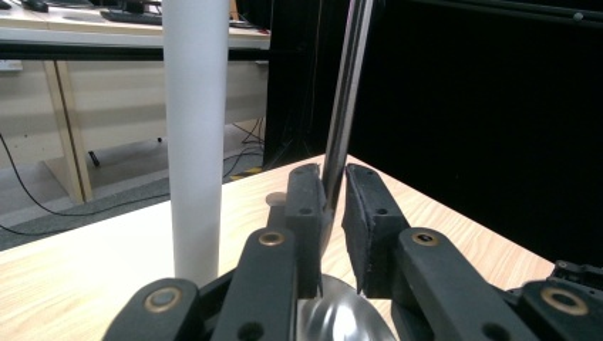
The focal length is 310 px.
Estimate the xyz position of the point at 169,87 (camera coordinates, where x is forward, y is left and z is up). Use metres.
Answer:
(0.098, 0.042, 0.027)

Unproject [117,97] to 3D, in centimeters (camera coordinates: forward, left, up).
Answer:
(123.7, 74.4, 29.7)

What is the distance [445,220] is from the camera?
0.516 m

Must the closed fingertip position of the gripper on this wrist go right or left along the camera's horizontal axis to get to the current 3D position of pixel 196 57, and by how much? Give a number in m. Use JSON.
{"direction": "left", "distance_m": 0.041}

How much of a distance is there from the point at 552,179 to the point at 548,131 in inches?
5.74

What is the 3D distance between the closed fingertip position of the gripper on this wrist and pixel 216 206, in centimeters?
4.5

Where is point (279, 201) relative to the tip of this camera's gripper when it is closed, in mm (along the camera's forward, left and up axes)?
(374, 45, -40)

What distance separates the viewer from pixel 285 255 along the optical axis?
0.213ft

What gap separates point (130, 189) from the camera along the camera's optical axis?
1422 mm

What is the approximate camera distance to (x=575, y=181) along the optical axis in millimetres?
873

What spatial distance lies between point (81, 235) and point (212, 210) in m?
0.332

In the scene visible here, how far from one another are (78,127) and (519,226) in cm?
161.7

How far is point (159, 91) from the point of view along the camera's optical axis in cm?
136.0

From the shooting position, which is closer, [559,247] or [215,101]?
[215,101]

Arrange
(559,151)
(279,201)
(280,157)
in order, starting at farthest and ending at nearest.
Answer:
(280,157)
(559,151)
(279,201)

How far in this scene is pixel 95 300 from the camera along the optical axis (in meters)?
0.293

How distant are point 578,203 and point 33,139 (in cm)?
176.9

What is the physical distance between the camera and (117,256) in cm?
34.3

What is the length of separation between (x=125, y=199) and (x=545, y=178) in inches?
62.11

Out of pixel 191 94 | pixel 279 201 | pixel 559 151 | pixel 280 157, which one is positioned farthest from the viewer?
pixel 280 157

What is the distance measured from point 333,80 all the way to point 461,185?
2.224 ft

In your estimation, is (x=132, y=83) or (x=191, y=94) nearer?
(x=191, y=94)

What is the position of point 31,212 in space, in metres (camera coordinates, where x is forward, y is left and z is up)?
(1.224, 1.078, -0.166)

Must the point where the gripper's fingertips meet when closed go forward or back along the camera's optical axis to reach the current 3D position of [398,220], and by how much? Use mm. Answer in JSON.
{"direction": "back", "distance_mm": 37}

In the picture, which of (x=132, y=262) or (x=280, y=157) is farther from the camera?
(x=280, y=157)

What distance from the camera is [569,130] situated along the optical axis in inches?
33.64

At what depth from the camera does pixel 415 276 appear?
62mm
